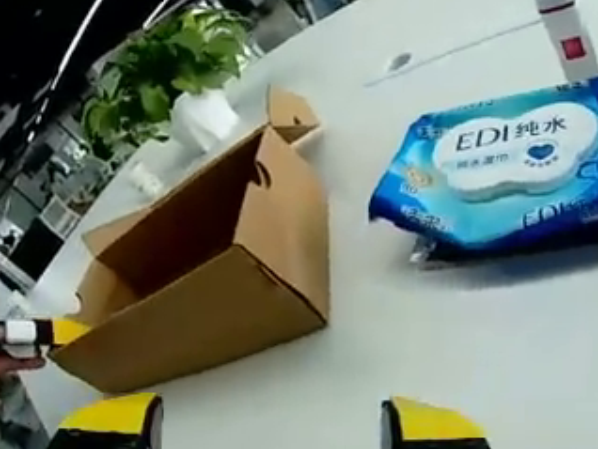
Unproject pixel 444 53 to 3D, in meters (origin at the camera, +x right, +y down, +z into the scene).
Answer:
(0.177, -0.202, 0.421)

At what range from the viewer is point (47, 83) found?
15.199 ft

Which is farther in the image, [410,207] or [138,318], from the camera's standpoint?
[138,318]

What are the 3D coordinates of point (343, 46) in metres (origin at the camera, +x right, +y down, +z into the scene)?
(0.091, -0.349, 0.720)

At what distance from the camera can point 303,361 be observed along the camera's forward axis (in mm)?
252

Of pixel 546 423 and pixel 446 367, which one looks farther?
pixel 446 367

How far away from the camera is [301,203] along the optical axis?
12.29 inches

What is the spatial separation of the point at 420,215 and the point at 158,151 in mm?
1230

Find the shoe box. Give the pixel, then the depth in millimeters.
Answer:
[207,267], 230 millimeters

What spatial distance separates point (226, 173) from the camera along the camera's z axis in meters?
0.368

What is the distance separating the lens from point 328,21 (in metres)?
1.014

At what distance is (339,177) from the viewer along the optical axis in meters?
0.388

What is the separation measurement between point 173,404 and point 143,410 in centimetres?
24.0

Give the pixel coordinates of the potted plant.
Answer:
[168,70]

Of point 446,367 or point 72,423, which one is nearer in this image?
point 72,423

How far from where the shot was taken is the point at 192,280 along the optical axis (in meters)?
0.238

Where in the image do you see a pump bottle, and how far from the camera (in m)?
(557, 12), 0.181 m

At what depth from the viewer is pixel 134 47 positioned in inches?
25.18

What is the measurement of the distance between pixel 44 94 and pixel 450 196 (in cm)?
608.4

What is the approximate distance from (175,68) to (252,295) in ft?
1.937

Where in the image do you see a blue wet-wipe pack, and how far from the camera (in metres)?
[529,170], 0.184 metres
